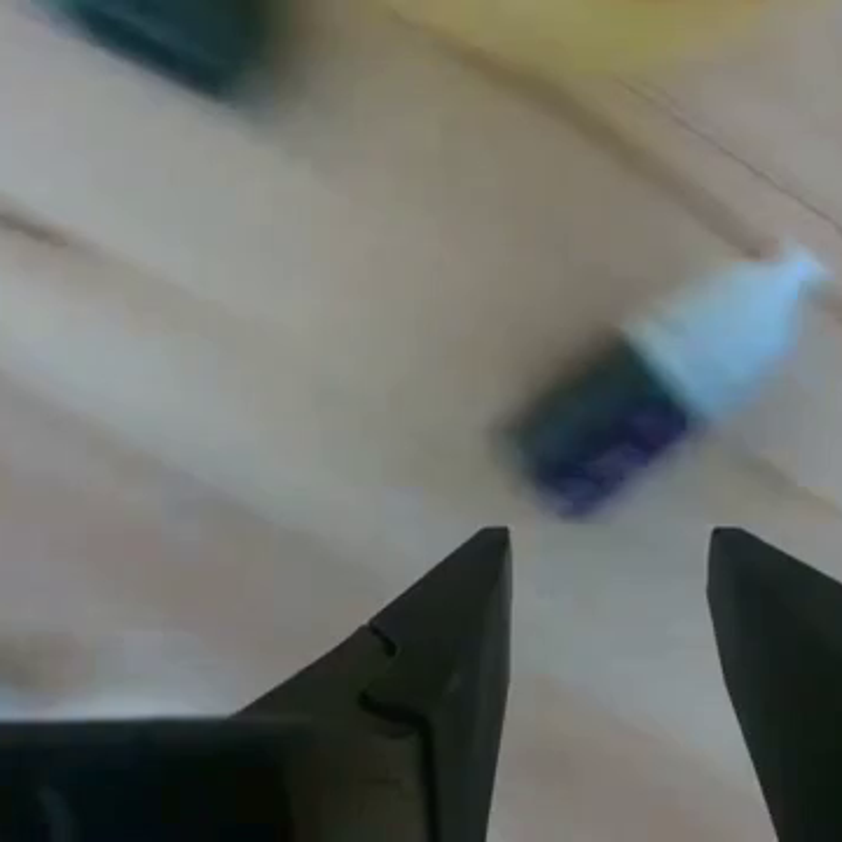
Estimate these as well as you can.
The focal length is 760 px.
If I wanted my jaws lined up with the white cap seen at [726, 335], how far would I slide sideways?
1.8cm to the right

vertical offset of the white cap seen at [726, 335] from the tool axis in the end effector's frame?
2.8cm up

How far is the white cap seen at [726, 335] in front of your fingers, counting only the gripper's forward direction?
around 1.7cm

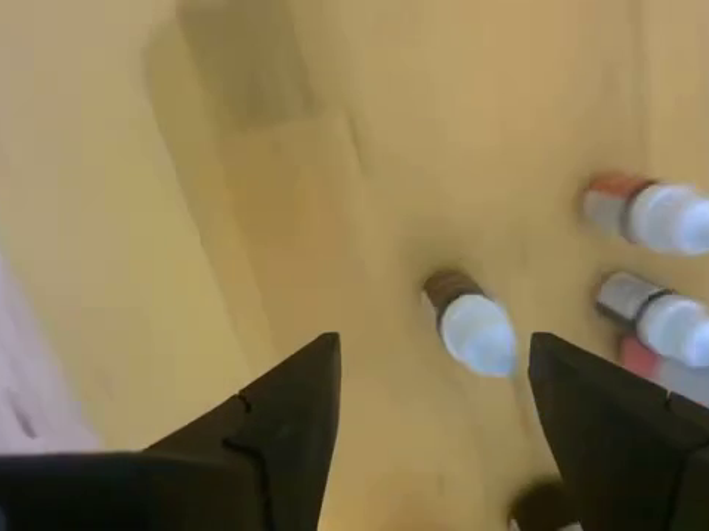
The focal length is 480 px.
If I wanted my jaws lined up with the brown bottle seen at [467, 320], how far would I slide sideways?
0.9cm to the right

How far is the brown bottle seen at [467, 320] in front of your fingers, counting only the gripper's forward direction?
around 1.5cm

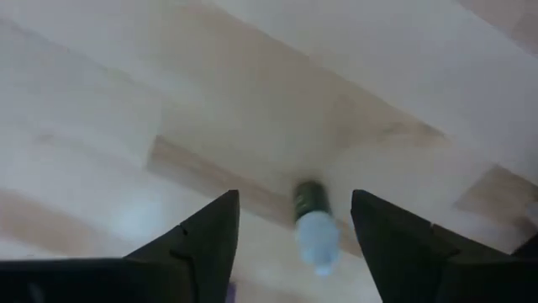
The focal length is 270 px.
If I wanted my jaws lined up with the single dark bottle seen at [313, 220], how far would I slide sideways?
0.8cm to the right

